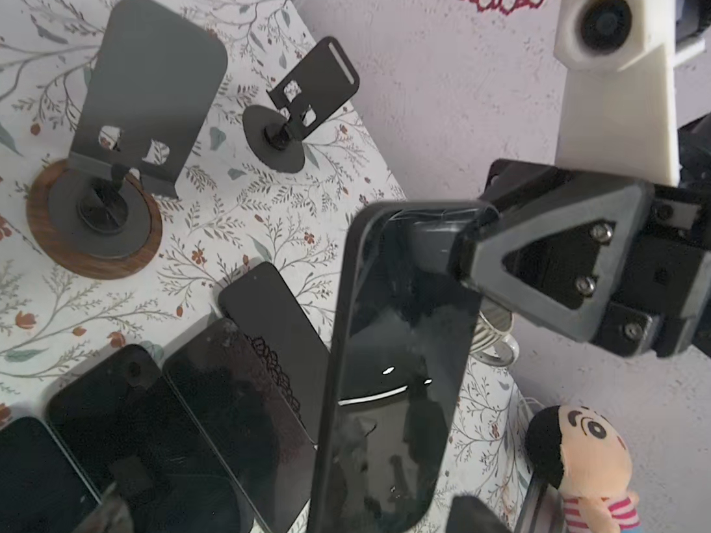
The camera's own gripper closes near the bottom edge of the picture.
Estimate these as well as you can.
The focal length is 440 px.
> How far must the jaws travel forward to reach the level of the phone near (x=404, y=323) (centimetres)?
7.3
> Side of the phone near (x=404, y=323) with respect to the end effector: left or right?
right
